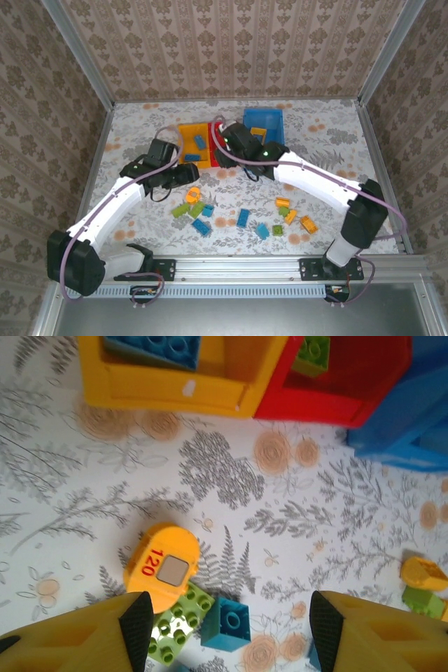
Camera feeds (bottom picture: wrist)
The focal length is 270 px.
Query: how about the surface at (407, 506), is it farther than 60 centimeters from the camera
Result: No
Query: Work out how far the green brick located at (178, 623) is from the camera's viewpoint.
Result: Around 21.6 centimeters
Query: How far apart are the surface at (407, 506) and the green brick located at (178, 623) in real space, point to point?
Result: Around 31.4 centimeters
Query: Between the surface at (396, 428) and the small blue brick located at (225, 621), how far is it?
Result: Around 22.1 centimeters
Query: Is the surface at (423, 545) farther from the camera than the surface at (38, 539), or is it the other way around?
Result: The surface at (423, 545)
